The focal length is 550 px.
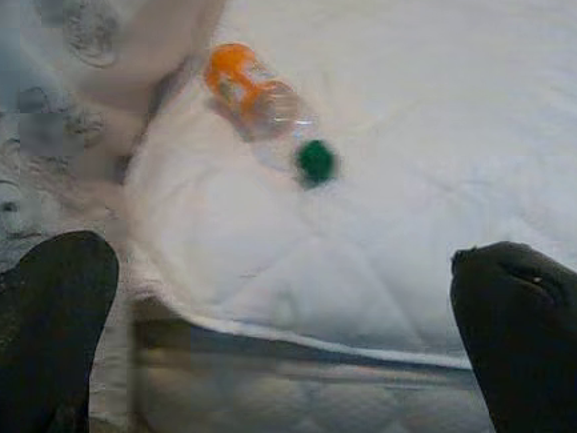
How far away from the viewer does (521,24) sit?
0.633 meters

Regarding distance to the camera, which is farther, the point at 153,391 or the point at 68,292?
the point at 153,391

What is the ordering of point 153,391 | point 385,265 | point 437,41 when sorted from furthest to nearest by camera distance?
point 437,41
point 153,391
point 385,265

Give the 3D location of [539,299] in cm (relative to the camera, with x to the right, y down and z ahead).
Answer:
(3.4, 1.2, 7.9)

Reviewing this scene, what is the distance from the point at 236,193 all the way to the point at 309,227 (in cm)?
6.8

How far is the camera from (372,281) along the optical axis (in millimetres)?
406

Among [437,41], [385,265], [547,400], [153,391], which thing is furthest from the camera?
[437,41]

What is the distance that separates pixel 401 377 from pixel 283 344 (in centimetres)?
9.4

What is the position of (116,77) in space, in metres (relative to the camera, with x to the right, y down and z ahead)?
(-0.160, -0.128, 0.495)

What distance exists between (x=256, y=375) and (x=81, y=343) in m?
0.372

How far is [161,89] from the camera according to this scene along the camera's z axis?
573mm

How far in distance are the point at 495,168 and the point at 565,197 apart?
0.179ft

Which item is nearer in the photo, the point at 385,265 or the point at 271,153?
the point at 385,265

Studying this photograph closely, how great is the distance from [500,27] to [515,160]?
242mm

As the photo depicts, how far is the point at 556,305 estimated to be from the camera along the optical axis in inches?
3.03

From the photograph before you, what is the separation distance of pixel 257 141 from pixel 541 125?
0.243 metres

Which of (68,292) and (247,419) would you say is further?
(247,419)

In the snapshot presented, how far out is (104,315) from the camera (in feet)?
0.312

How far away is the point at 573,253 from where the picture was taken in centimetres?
40.5

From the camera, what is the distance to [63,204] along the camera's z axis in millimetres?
344

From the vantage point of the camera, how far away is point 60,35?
0.409 m

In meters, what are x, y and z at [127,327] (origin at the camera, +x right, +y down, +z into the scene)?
(-0.112, 0.077, 0.371)

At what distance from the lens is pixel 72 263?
0.270 ft
